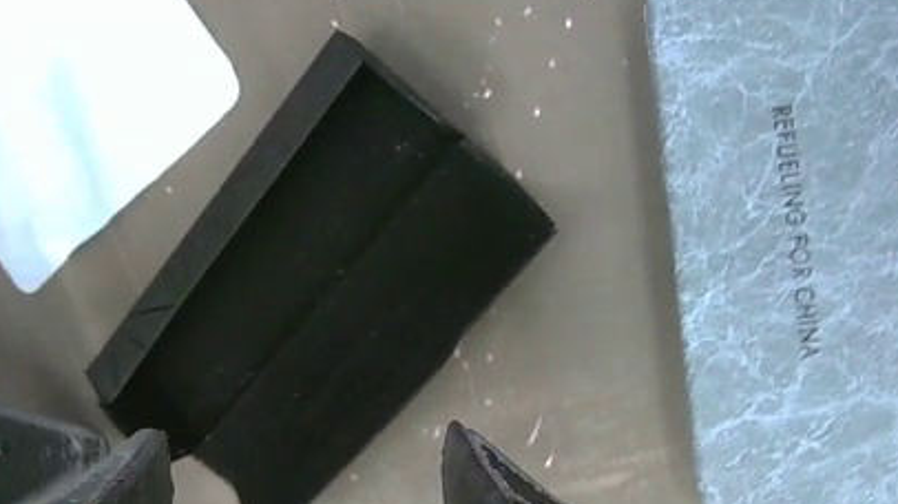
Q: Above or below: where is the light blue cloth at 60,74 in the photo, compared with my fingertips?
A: above
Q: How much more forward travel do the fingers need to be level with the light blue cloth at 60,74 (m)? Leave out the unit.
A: 0.235
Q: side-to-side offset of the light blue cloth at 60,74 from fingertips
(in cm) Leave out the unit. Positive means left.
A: 10.8
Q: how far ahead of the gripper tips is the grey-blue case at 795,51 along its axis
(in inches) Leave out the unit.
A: 4.6
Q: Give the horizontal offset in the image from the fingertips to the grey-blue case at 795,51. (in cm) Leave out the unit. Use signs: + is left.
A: -12.5
